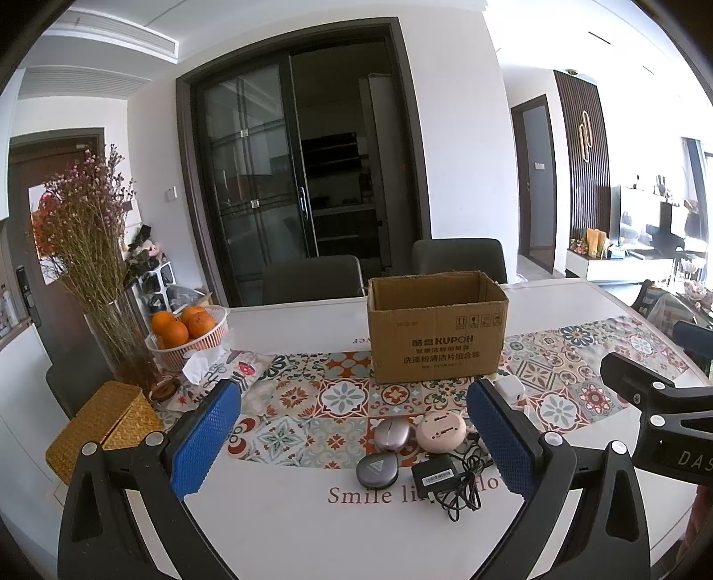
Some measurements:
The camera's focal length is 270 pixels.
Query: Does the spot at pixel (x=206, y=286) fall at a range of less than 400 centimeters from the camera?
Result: yep
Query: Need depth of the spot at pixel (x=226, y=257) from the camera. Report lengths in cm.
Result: I'd estimate 182 centimeters.
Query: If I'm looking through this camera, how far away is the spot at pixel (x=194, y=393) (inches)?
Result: Its depth is about 16 inches.
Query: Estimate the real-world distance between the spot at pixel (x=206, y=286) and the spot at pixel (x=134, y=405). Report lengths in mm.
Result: The distance is about 1669 millimeters.
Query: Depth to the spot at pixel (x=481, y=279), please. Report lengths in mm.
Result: Maybe 506 millimeters.
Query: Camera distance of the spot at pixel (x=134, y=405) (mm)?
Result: About 341 millimeters from the camera.
